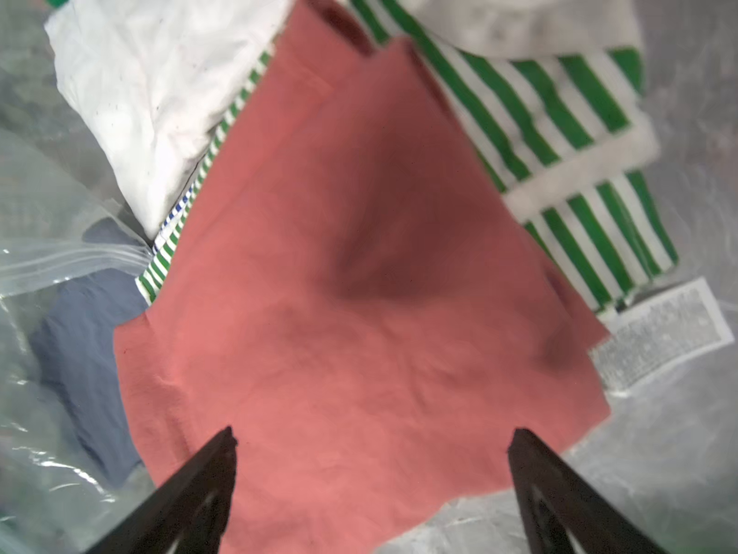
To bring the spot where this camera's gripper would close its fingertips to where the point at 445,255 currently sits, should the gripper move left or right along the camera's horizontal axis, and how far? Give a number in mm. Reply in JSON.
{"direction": "right", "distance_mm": 31}

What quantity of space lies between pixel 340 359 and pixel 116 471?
327 mm

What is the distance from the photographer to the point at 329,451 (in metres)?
0.15

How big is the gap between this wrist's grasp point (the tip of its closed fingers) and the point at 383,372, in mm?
41

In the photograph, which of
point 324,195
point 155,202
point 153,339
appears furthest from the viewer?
point 155,202

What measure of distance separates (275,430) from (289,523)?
51 mm

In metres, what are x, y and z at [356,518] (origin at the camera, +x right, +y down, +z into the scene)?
(-0.006, 0.110, 0.153)

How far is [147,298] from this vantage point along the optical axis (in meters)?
0.24

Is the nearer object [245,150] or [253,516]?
[245,150]

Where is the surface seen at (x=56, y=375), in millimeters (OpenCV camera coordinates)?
(-311, 91, 302)

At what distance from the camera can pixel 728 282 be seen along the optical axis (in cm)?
14.3

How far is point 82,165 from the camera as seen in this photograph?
0.32 metres

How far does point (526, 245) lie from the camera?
0.364 ft

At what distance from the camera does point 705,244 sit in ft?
0.47

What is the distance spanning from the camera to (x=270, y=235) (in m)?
0.13

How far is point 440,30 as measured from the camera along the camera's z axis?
0.11 meters

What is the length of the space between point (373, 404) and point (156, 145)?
0.797 ft

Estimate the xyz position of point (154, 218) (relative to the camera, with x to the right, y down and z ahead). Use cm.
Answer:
(-19.0, -4.9, 26.8)

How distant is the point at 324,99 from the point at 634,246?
0.417ft

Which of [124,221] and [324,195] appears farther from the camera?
[124,221]

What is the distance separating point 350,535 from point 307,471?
38mm

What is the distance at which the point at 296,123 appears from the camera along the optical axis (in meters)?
0.13

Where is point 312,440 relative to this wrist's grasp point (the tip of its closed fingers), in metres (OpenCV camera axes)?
(-0.025, 0.023, 0.052)

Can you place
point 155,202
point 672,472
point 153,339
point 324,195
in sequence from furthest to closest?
point 155,202, point 153,339, point 672,472, point 324,195

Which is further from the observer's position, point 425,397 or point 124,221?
point 124,221

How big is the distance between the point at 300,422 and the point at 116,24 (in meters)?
0.30

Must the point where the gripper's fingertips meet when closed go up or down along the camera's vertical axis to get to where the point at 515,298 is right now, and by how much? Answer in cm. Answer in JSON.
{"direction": "up", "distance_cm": 4.2}
